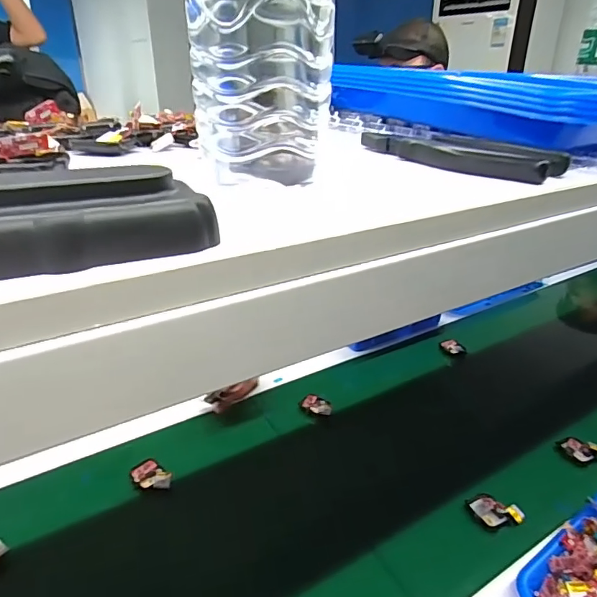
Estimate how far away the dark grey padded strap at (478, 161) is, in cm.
34.1
